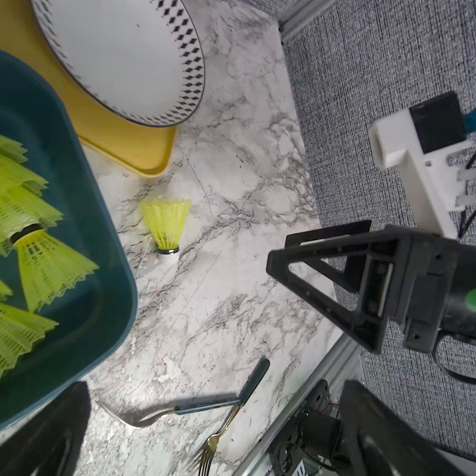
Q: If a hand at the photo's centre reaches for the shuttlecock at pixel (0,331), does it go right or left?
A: left
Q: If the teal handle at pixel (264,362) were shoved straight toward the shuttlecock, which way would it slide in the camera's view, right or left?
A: left
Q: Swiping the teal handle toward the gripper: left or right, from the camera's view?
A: left
